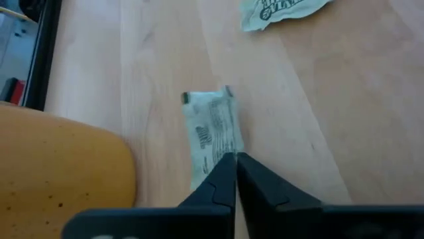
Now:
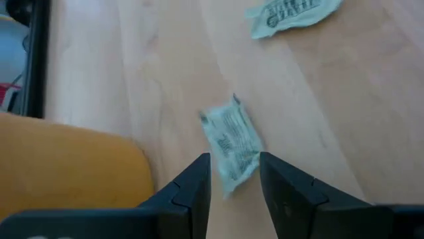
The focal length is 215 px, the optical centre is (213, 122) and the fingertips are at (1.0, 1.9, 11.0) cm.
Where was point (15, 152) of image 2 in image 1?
out of view
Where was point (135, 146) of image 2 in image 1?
[123, 143]
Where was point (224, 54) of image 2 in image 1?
[216, 48]
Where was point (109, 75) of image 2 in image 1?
[106, 71]
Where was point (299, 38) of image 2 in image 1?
[293, 31]
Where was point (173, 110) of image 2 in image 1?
[162, 105]
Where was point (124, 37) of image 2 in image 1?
[123, 35]
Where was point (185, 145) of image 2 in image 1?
[170, 141]
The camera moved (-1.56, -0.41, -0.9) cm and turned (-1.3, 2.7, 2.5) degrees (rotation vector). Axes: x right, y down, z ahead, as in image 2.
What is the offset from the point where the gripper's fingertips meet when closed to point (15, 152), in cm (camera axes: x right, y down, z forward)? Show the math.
Match in image 1: out of view, so can't triangulate
Depth by eye: about 9.4 cm
Right of the camera = (x - centre x) * depth / focal length = (15 - 213) * 9.4 / 215 = -8.7 cm
Down from the camera = (y - centre y) * depth / focal length = (152 - 122) * 9.4 / 215 = 1.3 cm
From the fingertips = (right, down, depth) - fingertips = (-8.7, 1.3, 9.4) - (1.0, 1.9, 11.0) = (-9.7, -0.6, -1.6) cm
Is that point where the fingertips would close? no
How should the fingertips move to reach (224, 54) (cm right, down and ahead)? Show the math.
Match in image 1: (216, 48)
Lens distortion: small
Corrected for the turn = (216, 48) rotated by (1.3, -2.7, -2.5) degrees = (202, 43)
Shift in x = 202 - 224 = -22 px
Pixels from centre = 202 - 213 = -11 px
Depth = (focal length * move right - pixels from centre * move ahead) / shift = (215 * (-1.56) - (-11) * (-0.9)) / (-22) = (-335.4 - 9.9) / (-22) = -345.3 / (-22) = 15.7 cm
Right of the camera = (x - centre x) * depth / focal length = (224 - 213) * 15.7 / 215 = 0.8 cm
Down from the camera = (y - centre y) * depth / focal length = (54 - 122) * 15.7 / 215 = -5.0 cm
From the fingertips = (right, down, depth) - fingertips = (0.8, -5.0, 15.7) - (1.0, 1.9, 11.0) = (-0.2, -6.9, 4.7) cm
Is that point where the fingertips would close? no
